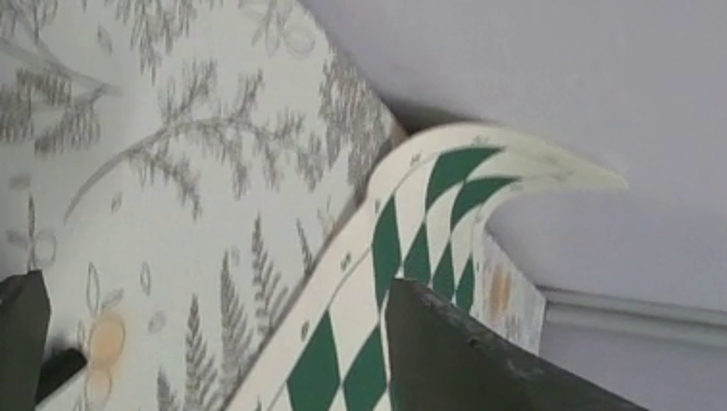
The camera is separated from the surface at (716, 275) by 61.7 cm.
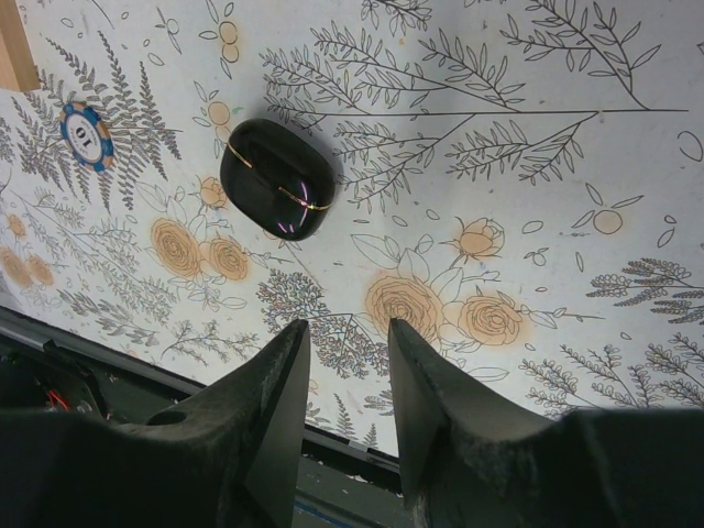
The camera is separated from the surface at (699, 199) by 15.2 cm.
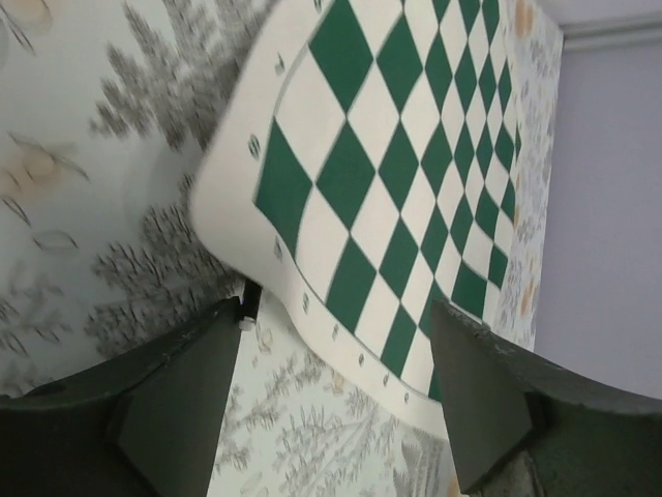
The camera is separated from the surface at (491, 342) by 10.3 cm.
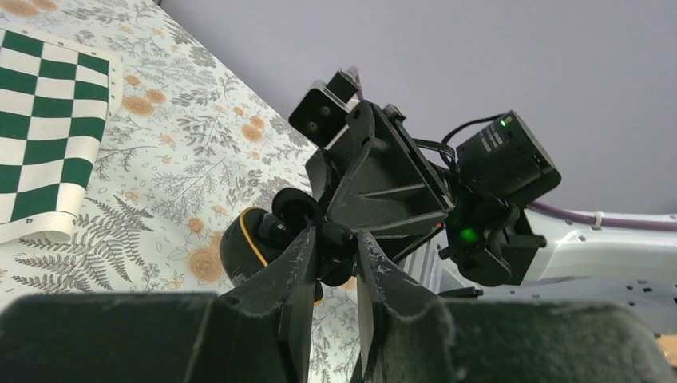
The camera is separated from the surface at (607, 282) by 37.3 cm.
